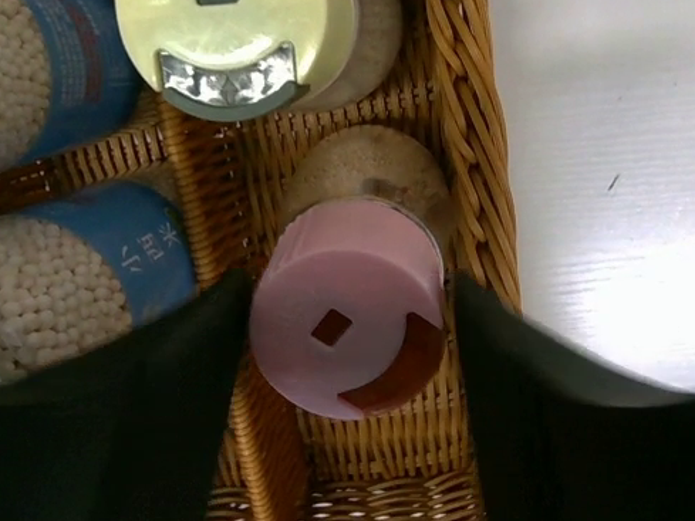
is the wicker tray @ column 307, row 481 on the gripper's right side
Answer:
no
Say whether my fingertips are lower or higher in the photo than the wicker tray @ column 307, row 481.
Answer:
higher
